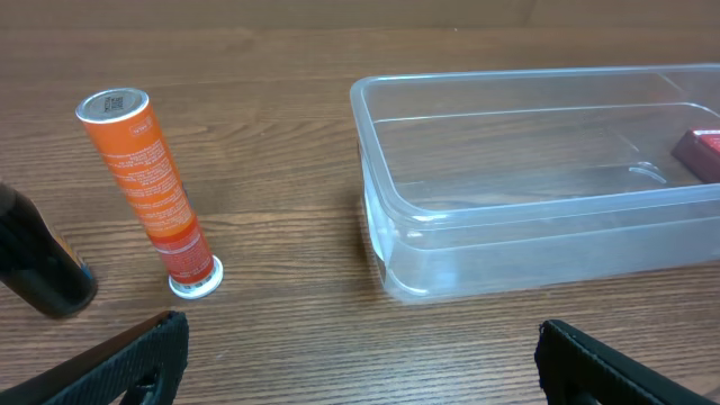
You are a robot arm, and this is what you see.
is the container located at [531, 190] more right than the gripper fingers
yep

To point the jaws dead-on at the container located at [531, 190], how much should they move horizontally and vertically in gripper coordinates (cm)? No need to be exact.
15 centimeters right and 6 centimeters down

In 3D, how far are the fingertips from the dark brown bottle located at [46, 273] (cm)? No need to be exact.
about 20 centimeters

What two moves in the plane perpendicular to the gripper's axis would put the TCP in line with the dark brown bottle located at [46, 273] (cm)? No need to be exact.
18 centimeters left and 5 centimeters down

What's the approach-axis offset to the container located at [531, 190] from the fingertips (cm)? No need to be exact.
about 23 centimeters

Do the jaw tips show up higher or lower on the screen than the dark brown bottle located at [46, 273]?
lower

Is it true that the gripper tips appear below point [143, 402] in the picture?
nope

